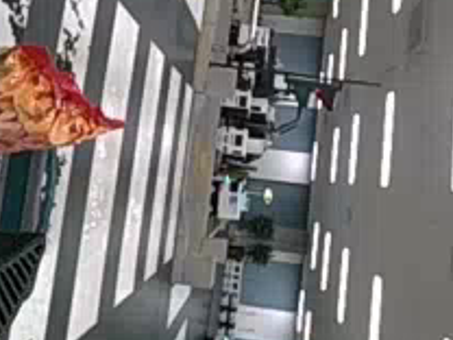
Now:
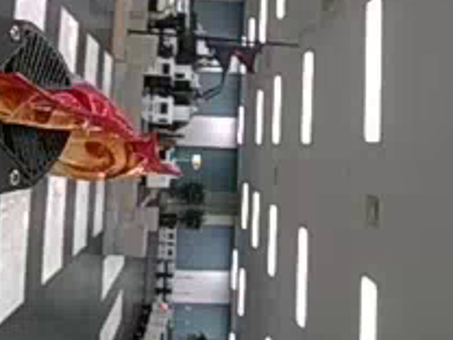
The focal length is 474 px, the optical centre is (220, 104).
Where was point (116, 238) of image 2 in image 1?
[185, 267]
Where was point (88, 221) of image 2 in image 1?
[160, 247]
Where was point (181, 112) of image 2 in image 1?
[255, 144]
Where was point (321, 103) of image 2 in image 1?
[402, 146]
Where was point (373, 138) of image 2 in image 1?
out of view
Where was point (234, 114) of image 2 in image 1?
[308, 149]
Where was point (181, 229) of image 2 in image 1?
[248, 264]
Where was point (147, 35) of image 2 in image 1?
[226, 68]
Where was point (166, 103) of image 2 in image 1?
[241, 135]
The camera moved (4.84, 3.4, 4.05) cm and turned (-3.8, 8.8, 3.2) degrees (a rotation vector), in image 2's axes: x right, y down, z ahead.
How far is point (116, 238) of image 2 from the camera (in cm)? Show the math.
Same point in image 1: (185, 267)
Lens distortion: small
Corrected for the turn = (185, 267) rotated by (3.8, -8.8, -3.2) degrees = (120, 239)
Parallax in x = 120 - 116 = 4 px, too small to triangulate
Depth ~ 638.5 cm
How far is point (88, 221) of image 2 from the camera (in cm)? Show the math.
Same point in image 1: (160, 247)
Lens distortion: small
Corrected for the turn = (160, 247) rotated by (3.8, -8.8, -3.2) degrees = (93, 222)
Parallax in x = 93 - 88 = 5 px, too small to triangulate
Depth ~ 527.7 cm
